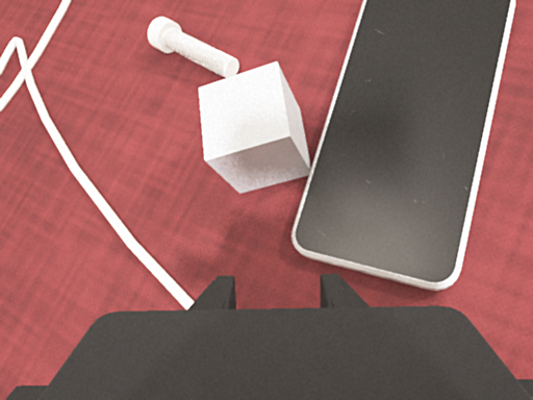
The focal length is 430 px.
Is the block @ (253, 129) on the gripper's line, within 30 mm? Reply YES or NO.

NO.

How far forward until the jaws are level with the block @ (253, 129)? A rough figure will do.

65 mm.

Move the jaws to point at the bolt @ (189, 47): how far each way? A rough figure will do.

49 mm to the left, 81 mm up.

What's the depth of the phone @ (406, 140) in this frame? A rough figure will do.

194 mm.

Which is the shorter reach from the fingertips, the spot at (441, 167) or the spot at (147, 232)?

The spot at (441, 167).

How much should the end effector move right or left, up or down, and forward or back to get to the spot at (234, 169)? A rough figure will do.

19 mm to the left, 25 mm up, 73 mm forward.

